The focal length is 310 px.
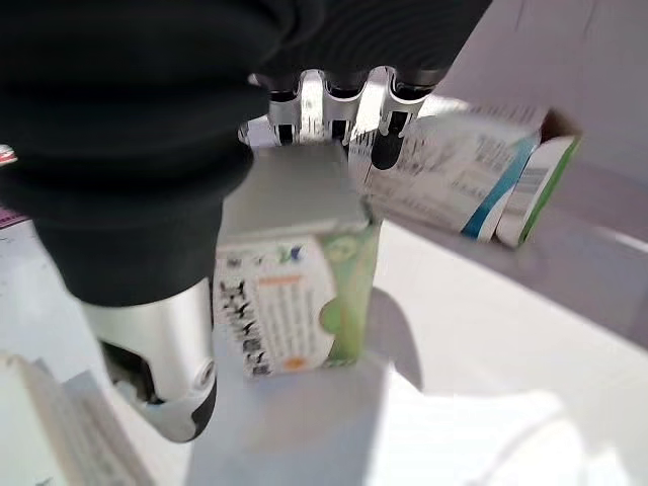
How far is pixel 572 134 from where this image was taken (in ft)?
0.386

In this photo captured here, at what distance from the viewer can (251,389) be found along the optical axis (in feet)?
0.365

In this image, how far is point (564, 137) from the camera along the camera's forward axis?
118mm

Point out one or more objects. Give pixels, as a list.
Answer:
- tilted white box [476, 172]
- small medicine box [299, 278]
